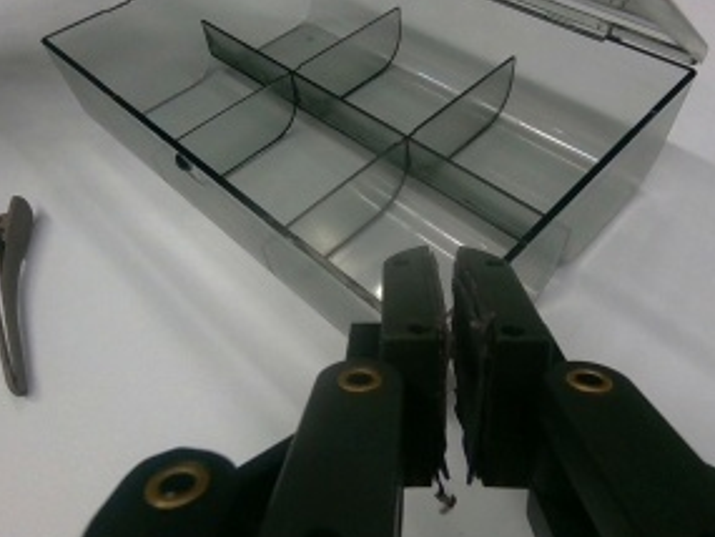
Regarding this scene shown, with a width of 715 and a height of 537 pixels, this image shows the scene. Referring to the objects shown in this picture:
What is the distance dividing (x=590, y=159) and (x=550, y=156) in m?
0.01

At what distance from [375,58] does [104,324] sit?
0.15 metres

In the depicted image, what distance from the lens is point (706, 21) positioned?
24.7 cm

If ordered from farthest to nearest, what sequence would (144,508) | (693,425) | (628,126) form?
1. (628,126)
2. (693,425)
3. (144,508)

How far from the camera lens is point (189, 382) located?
162 mm

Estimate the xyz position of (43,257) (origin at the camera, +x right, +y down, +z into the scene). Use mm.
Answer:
(-110, -4, 198)

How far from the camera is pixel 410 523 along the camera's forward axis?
13.2 centimetres

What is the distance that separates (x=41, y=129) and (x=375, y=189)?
0.15 meters

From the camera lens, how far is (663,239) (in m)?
0.17

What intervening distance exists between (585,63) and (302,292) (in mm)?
120

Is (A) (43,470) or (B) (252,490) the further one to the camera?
(A) (43,470)

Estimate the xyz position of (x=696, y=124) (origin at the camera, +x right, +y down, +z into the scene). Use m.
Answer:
(0.133, -0.057, 0.206)

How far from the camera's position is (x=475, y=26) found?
0.20 metres

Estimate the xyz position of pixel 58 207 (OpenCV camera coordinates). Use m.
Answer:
(-0.113, -0.023, 0.213)

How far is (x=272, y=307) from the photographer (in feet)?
0.57

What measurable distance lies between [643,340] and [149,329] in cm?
15.0

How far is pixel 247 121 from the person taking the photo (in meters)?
0.20

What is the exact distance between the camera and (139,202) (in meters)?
0.21

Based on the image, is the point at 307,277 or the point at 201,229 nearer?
the point at 307,277

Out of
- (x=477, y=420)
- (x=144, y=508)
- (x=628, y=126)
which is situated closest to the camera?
(x=144, y=508)

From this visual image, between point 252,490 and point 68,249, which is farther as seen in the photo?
point 68,249

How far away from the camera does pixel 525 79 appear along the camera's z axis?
20.1 centimetres

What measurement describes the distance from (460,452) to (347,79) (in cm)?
16.0
